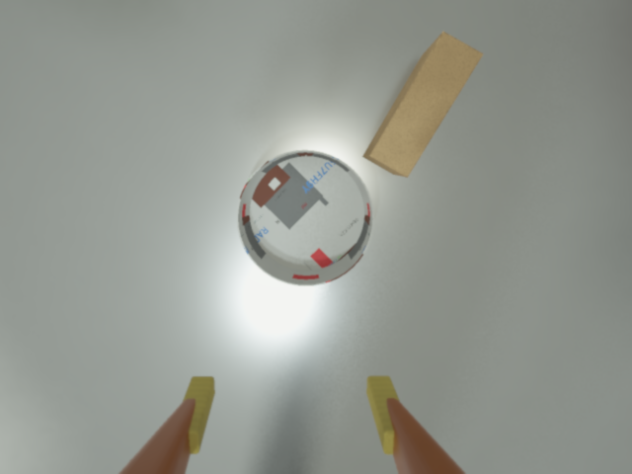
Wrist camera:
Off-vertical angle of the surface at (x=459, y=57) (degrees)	90 degrees
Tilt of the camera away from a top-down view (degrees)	9 degrees
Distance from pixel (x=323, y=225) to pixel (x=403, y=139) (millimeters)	103 mm
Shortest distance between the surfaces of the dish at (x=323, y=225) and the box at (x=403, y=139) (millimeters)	12 mm
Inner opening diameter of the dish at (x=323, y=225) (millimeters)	97 mm
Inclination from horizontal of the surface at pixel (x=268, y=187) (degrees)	0 degrees
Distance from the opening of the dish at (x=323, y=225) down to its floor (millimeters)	34 mm
